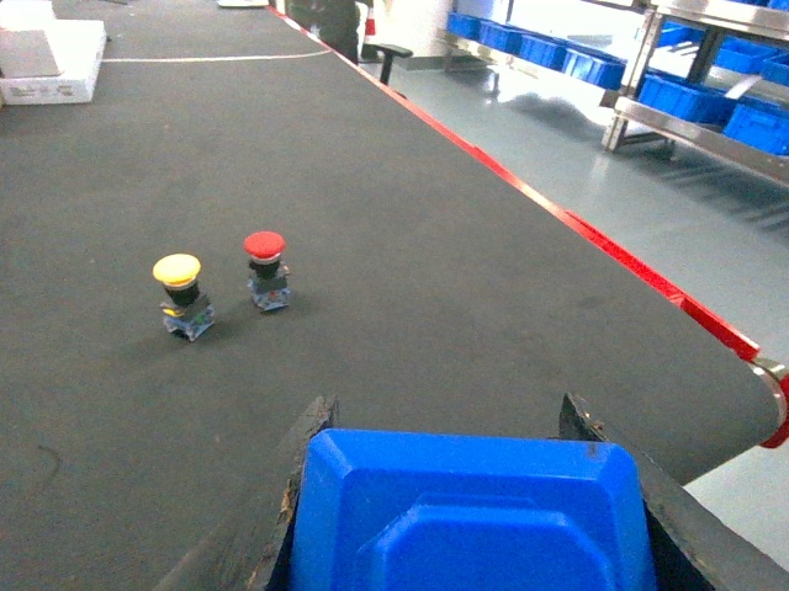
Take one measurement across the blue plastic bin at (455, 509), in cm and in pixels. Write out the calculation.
Real size: about 4.7 cm
Edge pixels: (296, 509), (644, 509)
Size in the image = 644 - 296 = 348 px
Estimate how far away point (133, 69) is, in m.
1.161
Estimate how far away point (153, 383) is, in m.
0.441
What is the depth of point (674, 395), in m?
0.482
